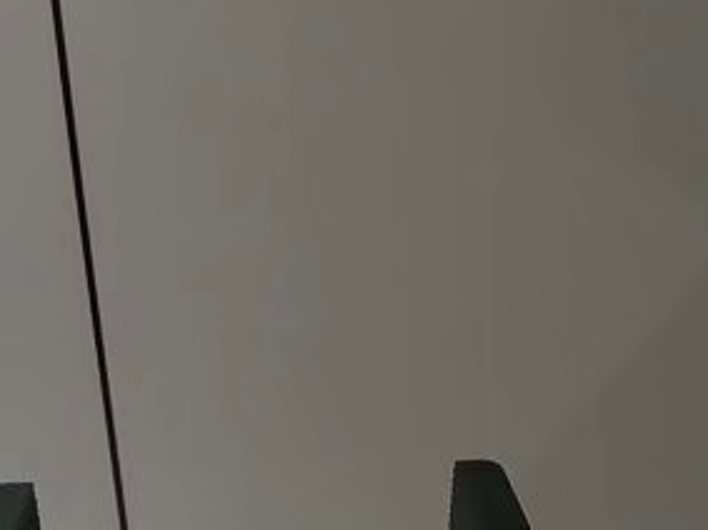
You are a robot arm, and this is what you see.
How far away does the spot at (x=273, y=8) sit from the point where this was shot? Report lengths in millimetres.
465 mm
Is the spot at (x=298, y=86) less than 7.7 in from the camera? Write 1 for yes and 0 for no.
0
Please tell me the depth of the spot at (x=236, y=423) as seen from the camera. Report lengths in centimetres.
53.0 cm
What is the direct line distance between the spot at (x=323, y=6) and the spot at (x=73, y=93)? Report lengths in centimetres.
13.0 cm
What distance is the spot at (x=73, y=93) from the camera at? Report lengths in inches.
18.7 in
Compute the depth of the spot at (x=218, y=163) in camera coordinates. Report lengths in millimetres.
487 mm
